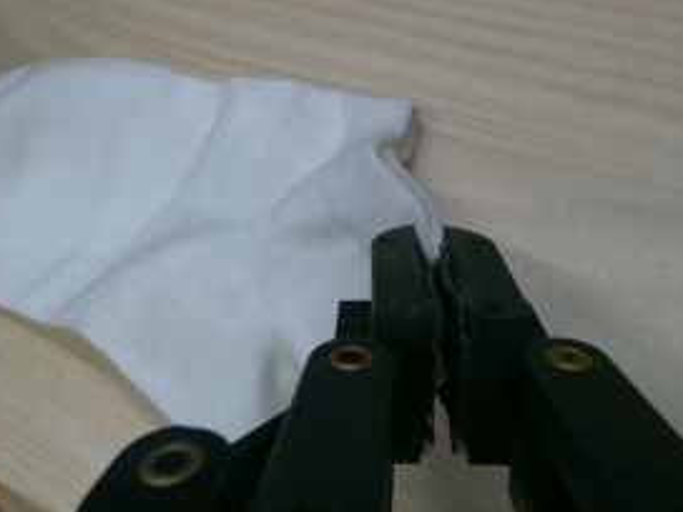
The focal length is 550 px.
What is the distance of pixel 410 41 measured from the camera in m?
0.150

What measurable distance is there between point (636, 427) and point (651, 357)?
56mm

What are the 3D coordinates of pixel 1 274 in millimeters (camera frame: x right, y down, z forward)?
(-87, 5, 147)

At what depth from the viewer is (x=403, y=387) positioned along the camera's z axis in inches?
3.00

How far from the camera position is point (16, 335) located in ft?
0.477

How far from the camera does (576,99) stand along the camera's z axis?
5.09 inches

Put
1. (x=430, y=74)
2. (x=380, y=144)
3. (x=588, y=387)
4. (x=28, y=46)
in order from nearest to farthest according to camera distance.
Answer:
(x=588, y=387) < (x=380, y=144) < (x=430, y=74) < (x=28, y=46)

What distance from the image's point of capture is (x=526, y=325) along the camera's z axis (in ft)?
0.237

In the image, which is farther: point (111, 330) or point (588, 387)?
point (111, 330)

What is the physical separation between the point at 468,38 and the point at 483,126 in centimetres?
3.0

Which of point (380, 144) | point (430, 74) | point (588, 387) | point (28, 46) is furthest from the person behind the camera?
point (28, 46)

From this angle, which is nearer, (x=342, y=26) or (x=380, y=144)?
(x=380, y=144)

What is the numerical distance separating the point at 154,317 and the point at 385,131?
0.205 ft

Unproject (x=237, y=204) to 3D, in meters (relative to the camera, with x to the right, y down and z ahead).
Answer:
(-0.024, -0.012, 0.127)

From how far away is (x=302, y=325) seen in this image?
0.100 meters

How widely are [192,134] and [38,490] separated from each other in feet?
0.301

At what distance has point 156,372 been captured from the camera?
0.107 m

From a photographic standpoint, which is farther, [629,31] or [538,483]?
[629,31]

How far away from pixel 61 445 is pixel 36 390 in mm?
17

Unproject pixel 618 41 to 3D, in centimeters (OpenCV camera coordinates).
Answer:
(7.1, -5.5, 13.3)

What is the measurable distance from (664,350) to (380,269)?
0.061 m

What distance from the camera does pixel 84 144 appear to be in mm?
160

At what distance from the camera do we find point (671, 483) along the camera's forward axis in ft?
0.159
